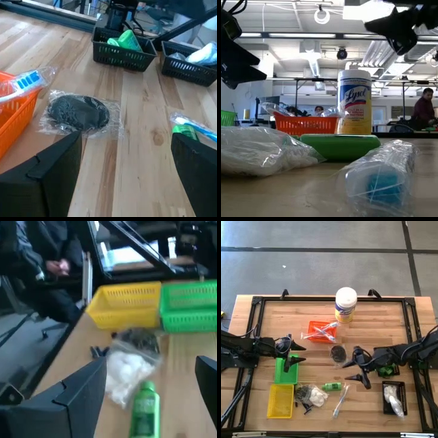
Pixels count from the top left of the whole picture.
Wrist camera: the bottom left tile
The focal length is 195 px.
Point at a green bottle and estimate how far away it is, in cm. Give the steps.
Location: (144, 408)
Edges: (132, 409), (160, 409)
Size in pixels = 160 − 132 = 28 px
Real size ≈ 3.6 cm
Depth = focal length × real size ÷ size in pixels = 195 × 3.6 ÷ 28 = 25.1 cm
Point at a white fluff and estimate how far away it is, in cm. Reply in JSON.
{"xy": [126, 368], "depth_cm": 30.7}
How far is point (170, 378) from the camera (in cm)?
31.2
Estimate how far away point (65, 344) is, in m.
0.421
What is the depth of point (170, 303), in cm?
44.9
